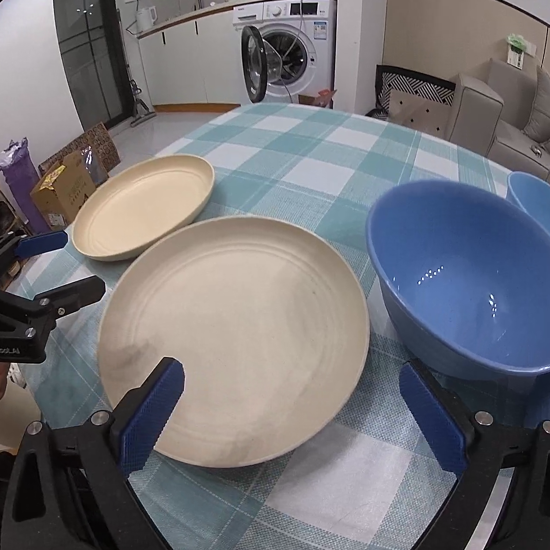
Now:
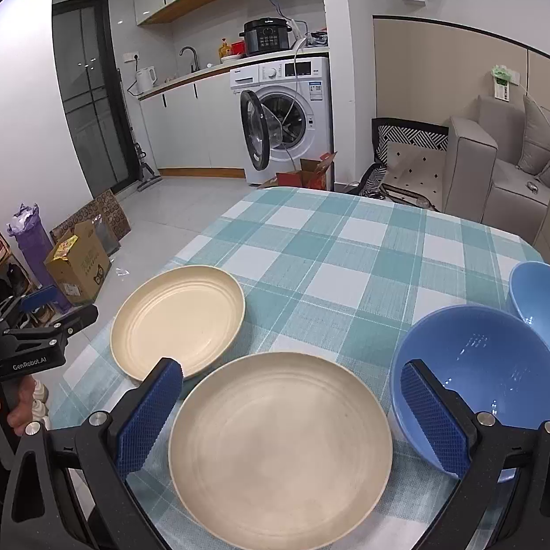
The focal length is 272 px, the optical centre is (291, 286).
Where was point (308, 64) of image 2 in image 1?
[315, 5]
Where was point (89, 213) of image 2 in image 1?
[79, 145]
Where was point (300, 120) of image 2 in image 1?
[301, 60]
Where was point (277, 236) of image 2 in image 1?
[261, 136]
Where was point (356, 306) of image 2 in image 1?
[337, 194]
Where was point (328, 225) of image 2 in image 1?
[315, 130]
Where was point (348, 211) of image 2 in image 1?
[338, 123]
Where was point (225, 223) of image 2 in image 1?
[210, 128]
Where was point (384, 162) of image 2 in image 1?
[385, 108]
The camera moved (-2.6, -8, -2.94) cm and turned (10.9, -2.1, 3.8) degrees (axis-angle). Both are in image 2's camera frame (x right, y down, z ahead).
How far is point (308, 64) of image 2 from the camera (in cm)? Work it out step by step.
In image 1: (315, 5)
Lens distortion: too large to triangulate
Depth by eye ≈ 104.3 cm
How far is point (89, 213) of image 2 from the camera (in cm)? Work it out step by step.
In image 1: (79, 145)
Lens distortion: too large to triangulate
Depth by eye ≈ 125.1 cm
